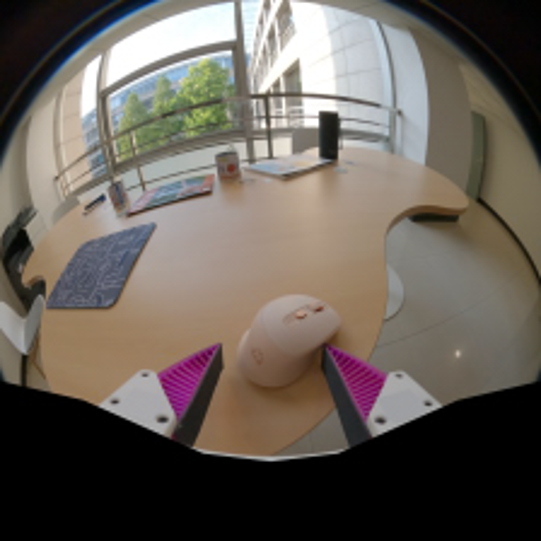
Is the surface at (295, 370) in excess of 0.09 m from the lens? Yes
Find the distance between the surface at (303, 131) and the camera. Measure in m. 1.312 m.
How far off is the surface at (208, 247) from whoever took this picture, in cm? Approximately 34.7 cm.
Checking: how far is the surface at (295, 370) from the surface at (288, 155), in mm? ~821 mm
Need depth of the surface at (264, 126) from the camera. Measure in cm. 161.2 cm or so.
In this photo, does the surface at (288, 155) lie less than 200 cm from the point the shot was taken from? Yes
